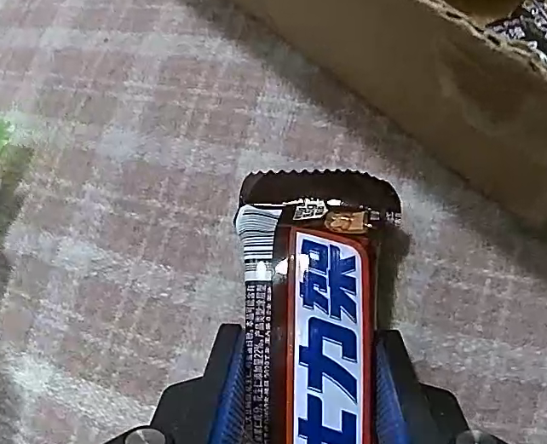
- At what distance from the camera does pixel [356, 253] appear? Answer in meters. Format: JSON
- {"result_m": 0.116}
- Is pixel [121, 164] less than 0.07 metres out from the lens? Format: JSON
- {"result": false}
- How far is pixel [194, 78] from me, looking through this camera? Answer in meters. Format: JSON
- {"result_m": 0.164}
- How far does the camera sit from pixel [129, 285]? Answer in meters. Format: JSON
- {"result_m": 0.147}
